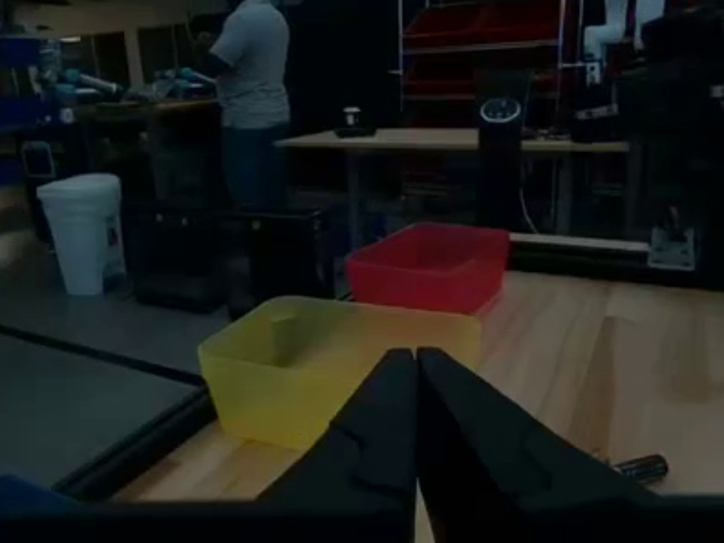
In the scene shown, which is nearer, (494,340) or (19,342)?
(494,340)

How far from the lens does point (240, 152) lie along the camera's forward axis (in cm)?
279.3

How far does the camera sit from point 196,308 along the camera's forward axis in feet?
9.509

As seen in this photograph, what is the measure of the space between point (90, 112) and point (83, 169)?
1.144ft

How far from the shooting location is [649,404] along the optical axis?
0.449 metres

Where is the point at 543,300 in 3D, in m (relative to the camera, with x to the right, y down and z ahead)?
(0.205, 0.033, 0.666)

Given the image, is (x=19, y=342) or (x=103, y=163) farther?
(x=103, y=163)

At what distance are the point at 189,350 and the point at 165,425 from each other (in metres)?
2.137

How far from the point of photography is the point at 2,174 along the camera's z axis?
3.827 metres

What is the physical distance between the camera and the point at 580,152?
107.06 inches

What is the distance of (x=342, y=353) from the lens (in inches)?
19.25

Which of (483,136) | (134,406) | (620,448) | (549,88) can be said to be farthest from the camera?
(549,88)

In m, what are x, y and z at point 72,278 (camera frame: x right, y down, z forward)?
(-1.564, 0.039, 3.186)

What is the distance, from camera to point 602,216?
311.5cm

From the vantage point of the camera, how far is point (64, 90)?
369.7 cm

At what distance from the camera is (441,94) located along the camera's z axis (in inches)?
150.80

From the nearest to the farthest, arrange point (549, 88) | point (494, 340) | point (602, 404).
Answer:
point (602, 404)
point (494, 340)
point (549, 88)

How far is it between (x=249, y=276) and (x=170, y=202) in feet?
2.110

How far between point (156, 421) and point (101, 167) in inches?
141.38

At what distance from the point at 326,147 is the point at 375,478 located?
315.1 centimetres

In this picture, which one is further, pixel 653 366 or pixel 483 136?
pixel 483 136

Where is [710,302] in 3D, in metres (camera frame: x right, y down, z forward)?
(0.376, 0.034, 0.635)

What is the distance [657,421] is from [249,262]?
2.387m
